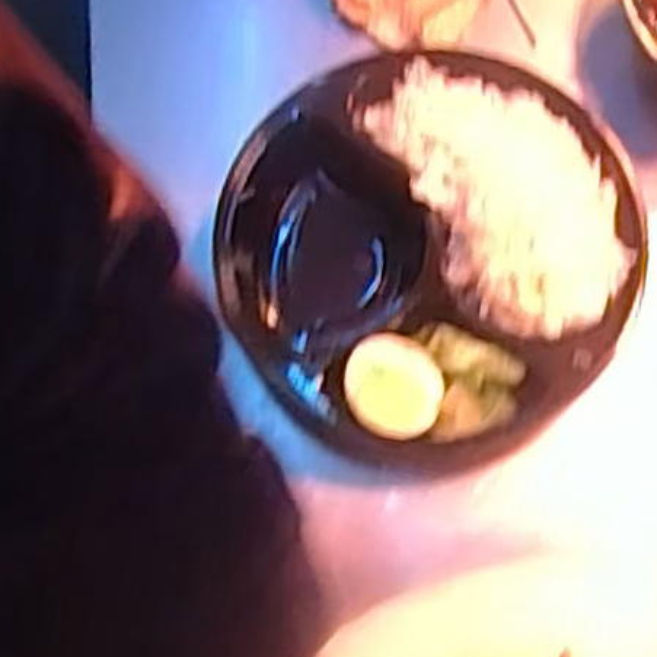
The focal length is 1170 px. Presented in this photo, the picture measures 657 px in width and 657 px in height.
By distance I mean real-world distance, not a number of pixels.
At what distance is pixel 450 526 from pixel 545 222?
0.526ft

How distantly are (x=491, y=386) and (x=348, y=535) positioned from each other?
0.341 feet

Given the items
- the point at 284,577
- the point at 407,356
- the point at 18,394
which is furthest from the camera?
the point at 407,356

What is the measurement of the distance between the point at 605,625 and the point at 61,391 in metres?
0.325

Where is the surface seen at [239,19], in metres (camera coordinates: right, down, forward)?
(-0.053, -0.184, 0.690)

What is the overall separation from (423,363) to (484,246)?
6.6 centimetres

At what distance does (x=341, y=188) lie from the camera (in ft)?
2.013

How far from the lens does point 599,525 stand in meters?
0.571

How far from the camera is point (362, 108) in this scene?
616mm

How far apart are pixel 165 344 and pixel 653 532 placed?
0.326 meters

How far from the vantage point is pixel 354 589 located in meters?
0.579

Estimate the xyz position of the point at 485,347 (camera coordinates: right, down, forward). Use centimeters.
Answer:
(7.7, 0.9, 56.8)

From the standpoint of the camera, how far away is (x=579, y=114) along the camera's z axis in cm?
60.1

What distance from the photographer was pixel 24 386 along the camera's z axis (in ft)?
0.937

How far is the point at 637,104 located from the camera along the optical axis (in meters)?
0.692

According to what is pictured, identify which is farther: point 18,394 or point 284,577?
point 284,577

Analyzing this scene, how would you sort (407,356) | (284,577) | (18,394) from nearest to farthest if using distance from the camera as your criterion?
(18,394)
(284,577)
(407,356)

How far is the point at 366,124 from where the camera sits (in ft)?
2.056

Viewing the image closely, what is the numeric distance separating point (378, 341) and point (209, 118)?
7.02 inches

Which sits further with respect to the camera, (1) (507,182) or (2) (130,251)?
(1) (507,182)

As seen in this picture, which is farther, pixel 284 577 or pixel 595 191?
pixel 595 191

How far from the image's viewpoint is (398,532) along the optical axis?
0.594 metres

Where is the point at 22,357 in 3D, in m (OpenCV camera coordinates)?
(-0.072, 0.006, 0.284)
